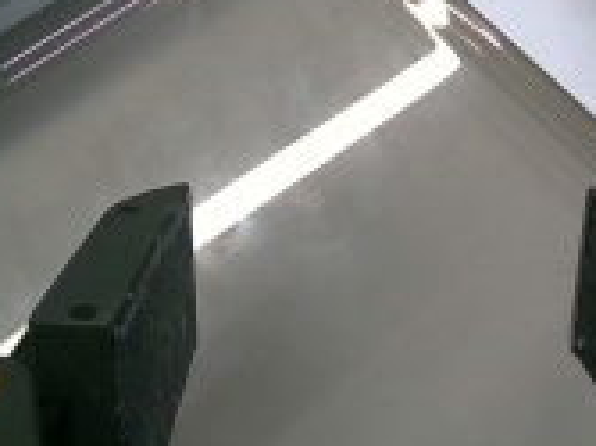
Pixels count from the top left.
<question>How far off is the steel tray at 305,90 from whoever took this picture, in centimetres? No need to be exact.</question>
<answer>15cm</answer>
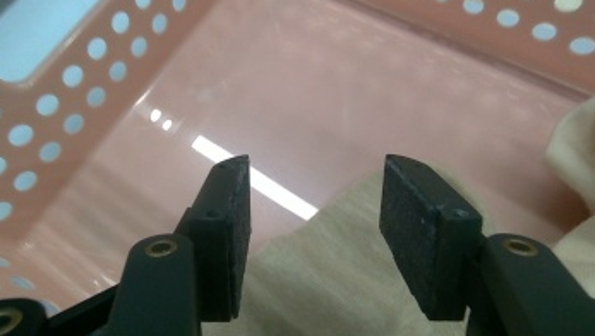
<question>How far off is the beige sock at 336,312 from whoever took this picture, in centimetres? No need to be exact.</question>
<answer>14cm</answer>
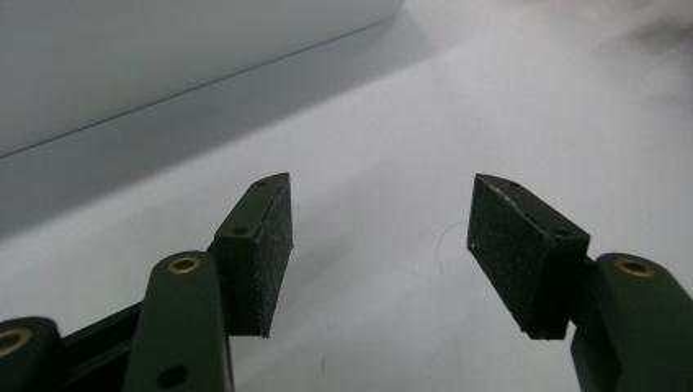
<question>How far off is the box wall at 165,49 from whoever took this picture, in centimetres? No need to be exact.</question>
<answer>13cm</answer>
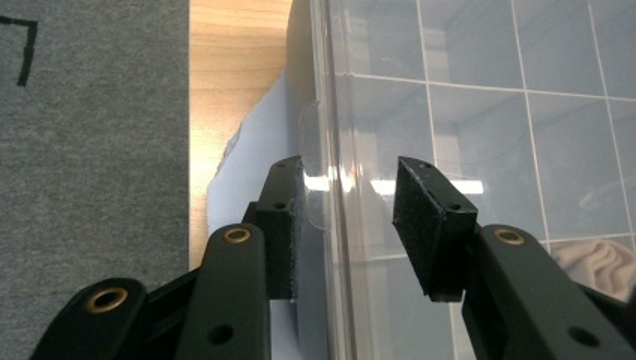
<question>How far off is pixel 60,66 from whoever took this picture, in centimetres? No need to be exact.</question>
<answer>78cm</answer>
